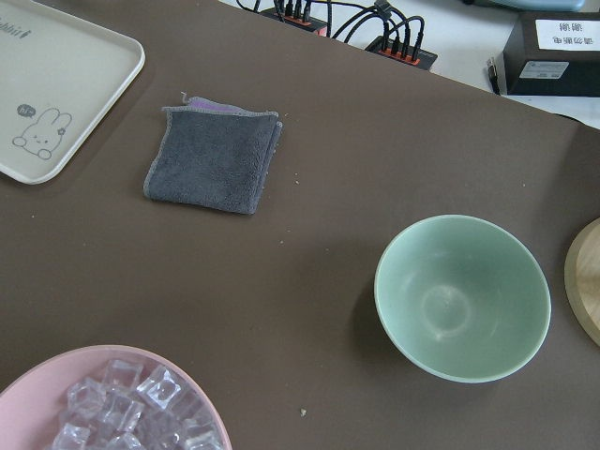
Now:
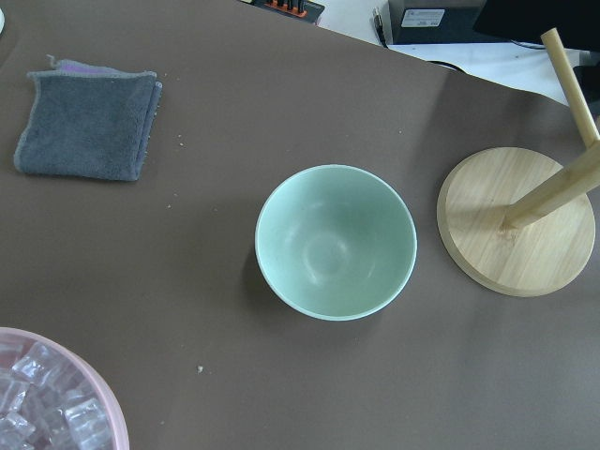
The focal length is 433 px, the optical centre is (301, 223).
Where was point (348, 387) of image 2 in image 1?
out of view
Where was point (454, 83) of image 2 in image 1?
[584, 138]
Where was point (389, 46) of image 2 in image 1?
[504, 96]
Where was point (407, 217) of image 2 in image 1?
[540, 278]
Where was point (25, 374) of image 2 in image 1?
[149, 396]
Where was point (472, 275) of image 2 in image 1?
out of view
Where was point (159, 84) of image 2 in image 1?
[280, 124]
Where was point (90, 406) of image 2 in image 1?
[208, 439]
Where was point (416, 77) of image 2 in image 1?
[542, 129]
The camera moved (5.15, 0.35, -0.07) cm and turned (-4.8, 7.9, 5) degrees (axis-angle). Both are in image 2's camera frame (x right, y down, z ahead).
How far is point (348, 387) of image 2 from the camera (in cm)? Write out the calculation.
Same point in image 1: out of view, so can't triangulate
Depth by eye: about 38.0 cm
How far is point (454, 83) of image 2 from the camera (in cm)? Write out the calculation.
Same point in image 1: (584, 138)
Lens distortion: small
Corrected for the turn = (584, 138) rotated by (4.8, -7.9, -5) degrees = (501, 87)
Parallax in x = 501 - 454 = 47 px
Pixels from centre = 501 - 301 = 200 px
Depth = (focal length * move right - pixels from centre * move ahead) / parallax = (433 * 5.15 - 200 * (-0.07)) / 47 = (2229.95 - (-14)) / 47 = 2243.95 / 47 = 47.7 cm
